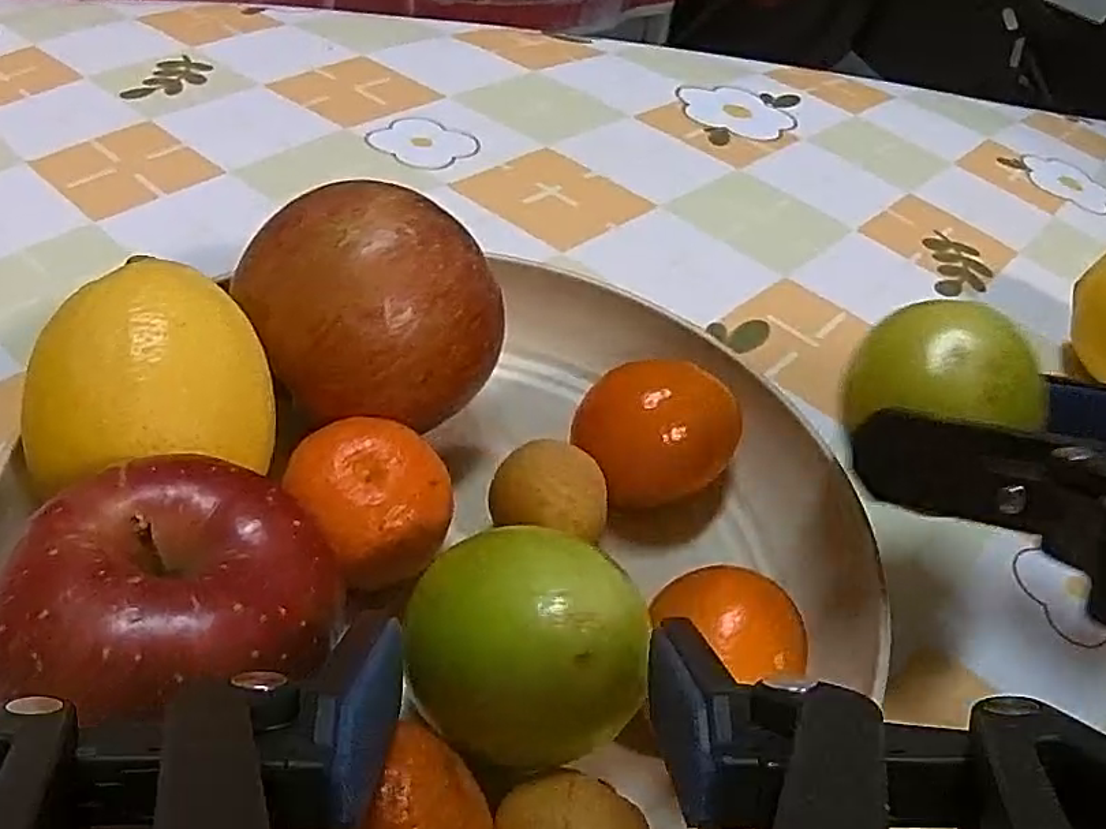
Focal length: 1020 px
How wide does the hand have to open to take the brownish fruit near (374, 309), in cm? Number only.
5.5
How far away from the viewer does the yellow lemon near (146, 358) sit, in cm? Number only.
19.3
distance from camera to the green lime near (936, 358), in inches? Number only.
7.8
